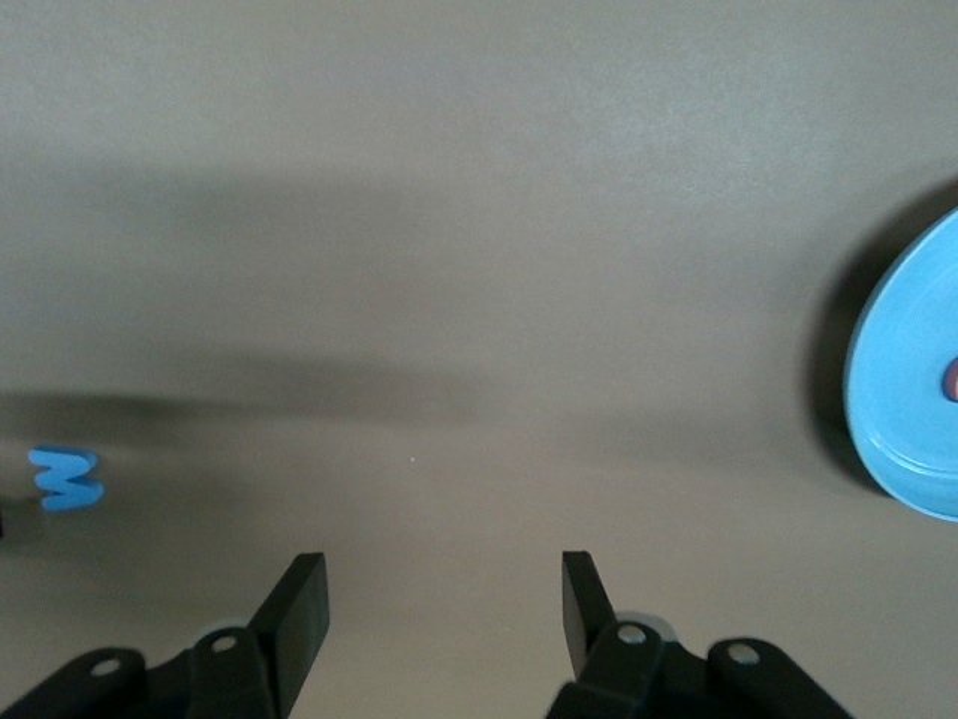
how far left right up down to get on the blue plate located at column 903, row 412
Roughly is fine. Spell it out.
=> Right two hundred forty-nine millimetres / up thirteen millimetres
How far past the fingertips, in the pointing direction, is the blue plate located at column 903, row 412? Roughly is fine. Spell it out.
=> One hundred fifty-nine millimetres
